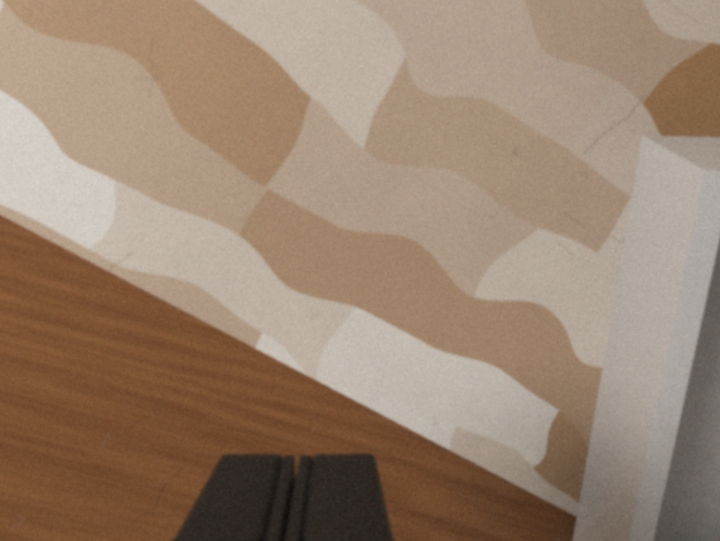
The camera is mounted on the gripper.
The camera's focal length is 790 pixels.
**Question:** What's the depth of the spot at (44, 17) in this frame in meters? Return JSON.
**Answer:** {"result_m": 0.159}

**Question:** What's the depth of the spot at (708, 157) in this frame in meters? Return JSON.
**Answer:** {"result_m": 0.159}

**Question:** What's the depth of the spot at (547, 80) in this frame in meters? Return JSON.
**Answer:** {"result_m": 0.170}

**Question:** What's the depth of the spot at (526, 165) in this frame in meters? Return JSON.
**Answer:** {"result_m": 0.177}

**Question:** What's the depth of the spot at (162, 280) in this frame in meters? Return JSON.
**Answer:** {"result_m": 0.182}

